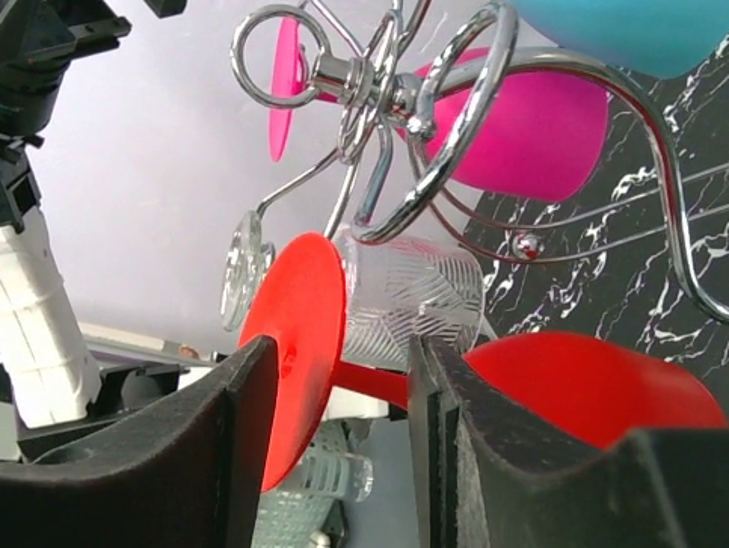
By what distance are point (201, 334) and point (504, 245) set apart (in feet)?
1.535

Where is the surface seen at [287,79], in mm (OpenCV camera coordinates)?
(-38, -96, 294)

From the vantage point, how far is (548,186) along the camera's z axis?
13.15 inches

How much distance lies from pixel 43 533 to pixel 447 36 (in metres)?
0.762

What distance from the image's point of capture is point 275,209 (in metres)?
0.810

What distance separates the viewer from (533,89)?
0.306 meters

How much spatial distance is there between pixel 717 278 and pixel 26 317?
53.0 cm

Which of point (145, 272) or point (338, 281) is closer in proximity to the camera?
point (338, 281)

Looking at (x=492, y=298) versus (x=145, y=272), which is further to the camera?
(x=145, y=272)

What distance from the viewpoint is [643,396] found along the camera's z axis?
20.5 cm

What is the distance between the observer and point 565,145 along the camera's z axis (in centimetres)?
31.8

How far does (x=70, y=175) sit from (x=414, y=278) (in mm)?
624

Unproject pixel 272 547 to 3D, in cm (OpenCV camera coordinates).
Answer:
(-14.7, 43.6, 94.3)

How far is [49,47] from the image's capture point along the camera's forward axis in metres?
0.334

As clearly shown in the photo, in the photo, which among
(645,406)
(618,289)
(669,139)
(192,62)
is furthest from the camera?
(192,62)

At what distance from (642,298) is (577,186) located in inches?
7.92

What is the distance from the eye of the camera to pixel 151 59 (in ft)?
2.281

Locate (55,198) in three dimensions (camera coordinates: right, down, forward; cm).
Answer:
(-39.5, -9.6, 76.0)

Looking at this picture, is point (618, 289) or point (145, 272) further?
point (145, 272)

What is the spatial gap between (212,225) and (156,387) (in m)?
0.308

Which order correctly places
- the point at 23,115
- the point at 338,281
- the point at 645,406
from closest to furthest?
the point at 338,281
the point at 645,406
the point at 23,115

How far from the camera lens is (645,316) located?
480 millimetres

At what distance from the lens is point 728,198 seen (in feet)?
1.431
